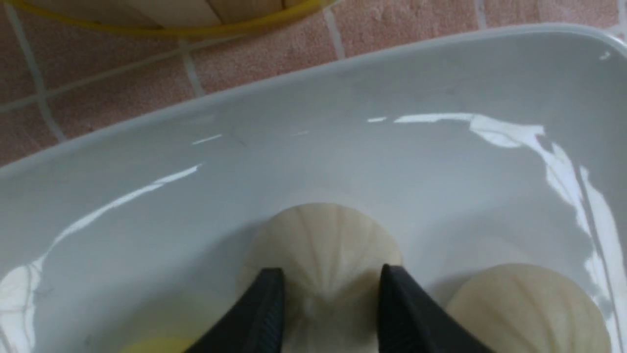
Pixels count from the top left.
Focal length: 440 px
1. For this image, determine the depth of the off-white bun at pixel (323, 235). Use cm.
The off-white bun at pixel (323, 235) sits about 12.4 cm away.
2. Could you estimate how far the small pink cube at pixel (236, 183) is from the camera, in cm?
This photo doesn't show any small pink cube.
